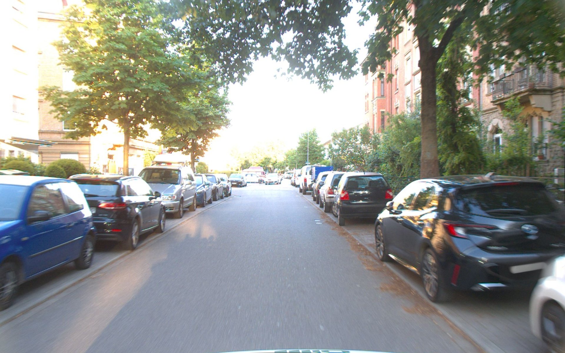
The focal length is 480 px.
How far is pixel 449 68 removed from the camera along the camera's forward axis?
14.8 m

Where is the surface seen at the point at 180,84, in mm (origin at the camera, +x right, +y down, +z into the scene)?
(-3883, -3081, 17310)

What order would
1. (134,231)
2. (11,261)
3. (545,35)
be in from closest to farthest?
1. (11,261)
2. (545,35)
3. (134,231)

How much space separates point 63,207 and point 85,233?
55cm

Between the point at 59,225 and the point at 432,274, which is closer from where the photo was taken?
the point at 432,274

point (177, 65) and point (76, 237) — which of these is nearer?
point (76, 237)

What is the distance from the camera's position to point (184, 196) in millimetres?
16097

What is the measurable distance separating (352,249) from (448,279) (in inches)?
177

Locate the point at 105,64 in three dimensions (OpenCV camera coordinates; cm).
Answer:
(-585, -336, 1535)

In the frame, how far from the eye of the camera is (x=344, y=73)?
13179 mm

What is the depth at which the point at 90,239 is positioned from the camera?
7718 millimetres

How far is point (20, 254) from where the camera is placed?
220 inches

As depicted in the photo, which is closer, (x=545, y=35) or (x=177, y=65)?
(x=545, y=35)

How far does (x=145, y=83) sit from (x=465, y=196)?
12.8 meters

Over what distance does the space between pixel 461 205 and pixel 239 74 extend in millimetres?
8987

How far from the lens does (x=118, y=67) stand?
15.1 meters

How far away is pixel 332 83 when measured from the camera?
14449 mm

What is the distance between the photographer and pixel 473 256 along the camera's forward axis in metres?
5.12

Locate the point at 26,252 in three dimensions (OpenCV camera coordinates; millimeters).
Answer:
(-3152, 908, 5735)

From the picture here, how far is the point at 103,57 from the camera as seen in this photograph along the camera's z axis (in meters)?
16.8

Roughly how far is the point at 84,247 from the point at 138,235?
2.36 metres

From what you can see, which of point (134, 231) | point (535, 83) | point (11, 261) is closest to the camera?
point (11, 261)

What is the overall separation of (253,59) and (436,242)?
29.7ft
